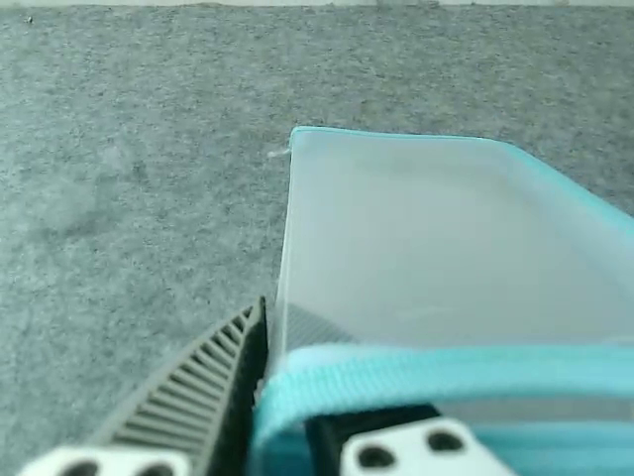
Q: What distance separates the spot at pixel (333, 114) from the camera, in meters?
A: 0.309 m
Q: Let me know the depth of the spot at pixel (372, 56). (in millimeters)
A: 355 mm
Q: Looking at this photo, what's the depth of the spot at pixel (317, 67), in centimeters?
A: 34.5 cm
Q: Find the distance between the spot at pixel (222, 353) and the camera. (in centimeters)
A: 10.2 cm
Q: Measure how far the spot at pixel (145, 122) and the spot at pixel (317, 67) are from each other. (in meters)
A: 0.134 m
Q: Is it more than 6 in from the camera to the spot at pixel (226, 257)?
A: yes
